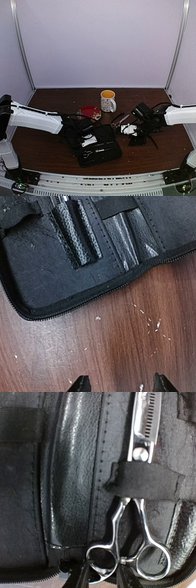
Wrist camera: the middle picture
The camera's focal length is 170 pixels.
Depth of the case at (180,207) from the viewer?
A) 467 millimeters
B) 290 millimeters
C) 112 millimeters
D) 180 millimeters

C)

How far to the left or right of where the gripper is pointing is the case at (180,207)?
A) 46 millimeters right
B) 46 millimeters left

A)

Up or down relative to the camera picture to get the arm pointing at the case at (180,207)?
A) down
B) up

B)

